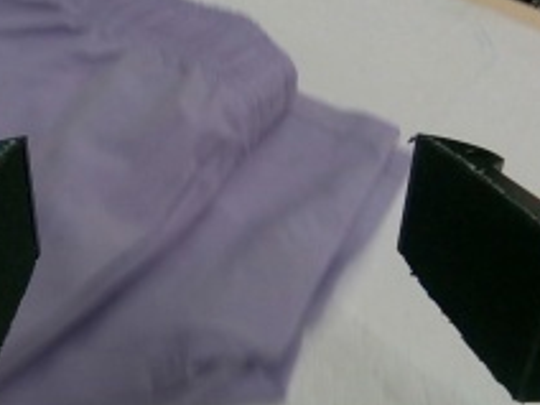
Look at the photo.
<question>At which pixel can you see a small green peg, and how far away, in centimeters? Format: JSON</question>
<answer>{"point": null, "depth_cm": null}</answer>
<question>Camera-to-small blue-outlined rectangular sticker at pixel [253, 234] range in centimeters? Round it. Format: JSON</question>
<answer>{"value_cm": null}</answer>
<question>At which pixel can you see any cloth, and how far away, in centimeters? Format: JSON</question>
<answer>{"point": [57, 154], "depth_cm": 17}</answer>
